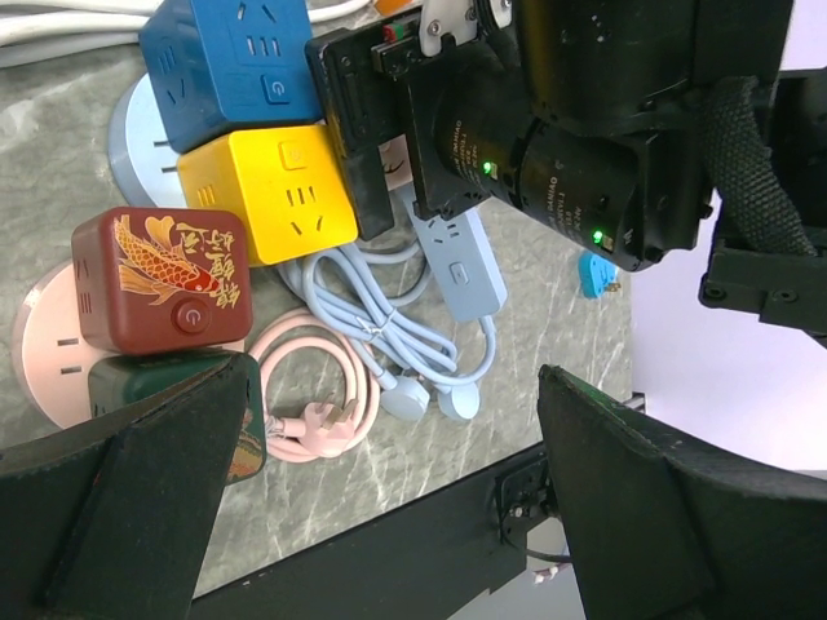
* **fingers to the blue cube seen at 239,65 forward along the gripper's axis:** 13.6 cm
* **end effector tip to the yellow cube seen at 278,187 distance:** 12.4 cm
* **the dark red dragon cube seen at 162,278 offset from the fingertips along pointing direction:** 5.2 cm
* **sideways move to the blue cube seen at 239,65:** Left 7.0 cm
